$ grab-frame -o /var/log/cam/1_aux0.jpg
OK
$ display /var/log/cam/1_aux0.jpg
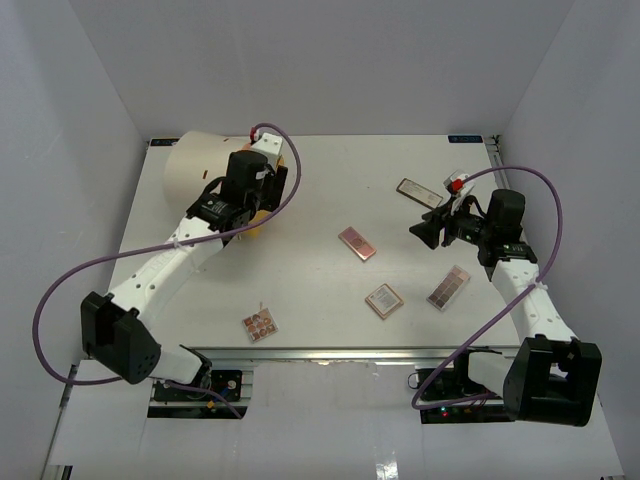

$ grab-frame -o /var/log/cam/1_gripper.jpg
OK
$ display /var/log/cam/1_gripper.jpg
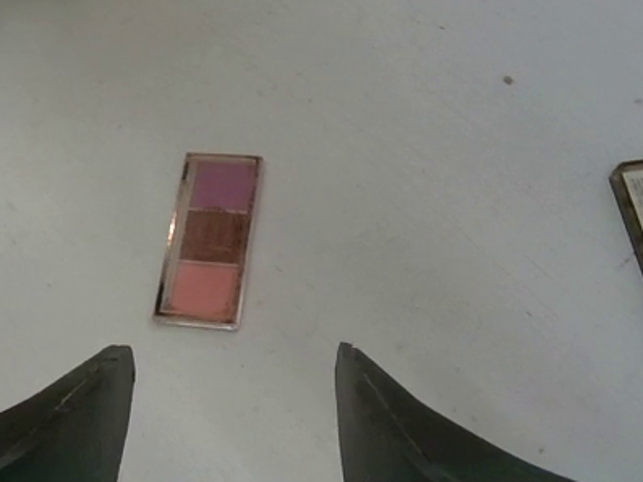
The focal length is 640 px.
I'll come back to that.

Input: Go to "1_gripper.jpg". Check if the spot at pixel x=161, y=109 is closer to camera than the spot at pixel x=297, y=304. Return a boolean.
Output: false
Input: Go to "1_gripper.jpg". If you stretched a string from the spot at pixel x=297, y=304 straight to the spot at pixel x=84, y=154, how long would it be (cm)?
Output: 16.7 centimetres
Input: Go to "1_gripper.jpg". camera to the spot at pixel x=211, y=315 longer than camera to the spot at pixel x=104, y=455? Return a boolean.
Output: true
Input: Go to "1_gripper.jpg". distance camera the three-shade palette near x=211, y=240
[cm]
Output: 35.3 centimetres
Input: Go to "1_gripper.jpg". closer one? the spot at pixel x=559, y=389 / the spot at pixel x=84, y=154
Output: the spot at pixel x=559, y=389
